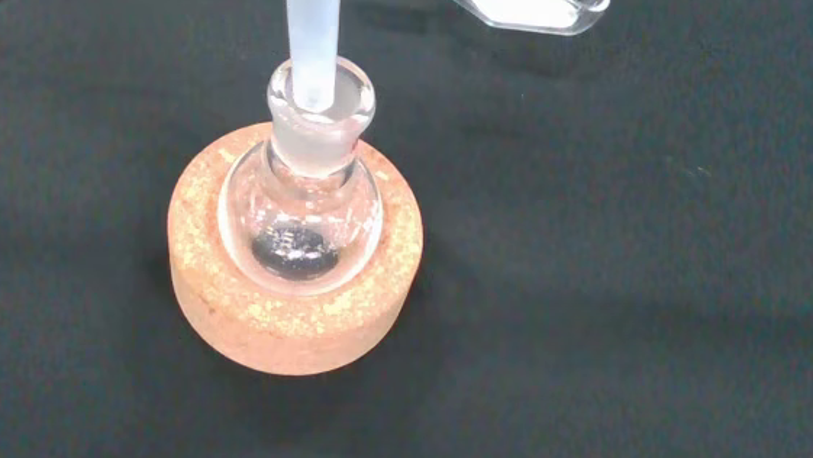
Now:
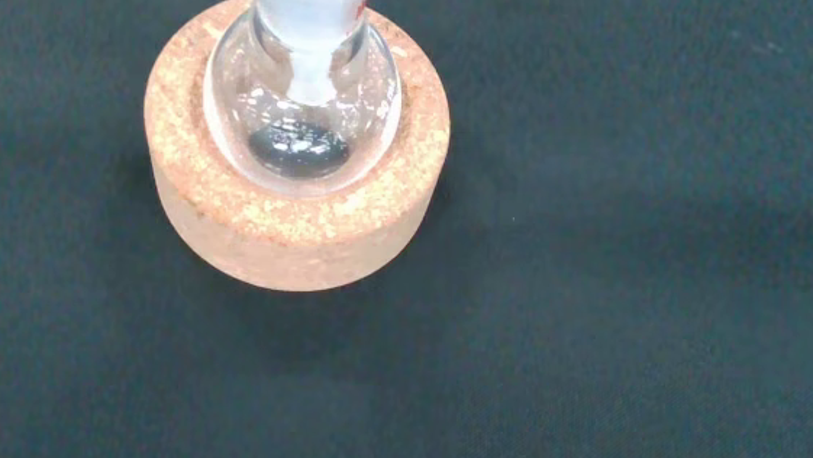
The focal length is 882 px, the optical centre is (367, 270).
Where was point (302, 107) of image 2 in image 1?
[301, 221]
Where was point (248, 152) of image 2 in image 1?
[253, 258]
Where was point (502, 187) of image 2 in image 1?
[466, 288]
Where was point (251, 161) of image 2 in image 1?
[256, 265]
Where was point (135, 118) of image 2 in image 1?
[156, 222]
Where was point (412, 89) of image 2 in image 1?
[392, 207]
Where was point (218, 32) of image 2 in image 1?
[231, 157]
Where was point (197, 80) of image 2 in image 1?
[213, 197]
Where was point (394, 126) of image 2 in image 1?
[376, 239]
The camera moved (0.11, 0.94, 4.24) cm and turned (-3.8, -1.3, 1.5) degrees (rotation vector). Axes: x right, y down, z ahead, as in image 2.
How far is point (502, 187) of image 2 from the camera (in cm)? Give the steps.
Match in image 1: (466, 288)
Lens distortion: small
Without the rotation = (466, 288) rotated by (3.8, 1.3, -1.5) degrees = (486, 227)
Shift in y = 227 - 187 = 40 px
Pixels from centre = 227 - 270 = -43 px
Depth = (focal length * move down - pixels from centre * move ahead) / shift = (882 * 0.94 - (-43) * 4.24) / 40 = (829.08 - (-182.32)) / 40 = 1011.4 / 40 = 25.3 cm
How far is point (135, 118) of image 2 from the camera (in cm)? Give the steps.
Match in image 1: (156, 222)
Lens distortion: small
Without the rotation = (156, 222) rotated by (3.8, 1.3, -1.5) degrees = (174, 169)
Shift in y = 169 - 118 = 51 px
Pixels from centre = 169 - 270 = -101 px
Depth = (focal length * move down - pixels from centre * move ahead) / shift = (882 * 0.94 - (-101) * 4.24) / 51 = (829.08 - (-428.24)) / 51 = 1257.32 / 51 = 24.7 cm
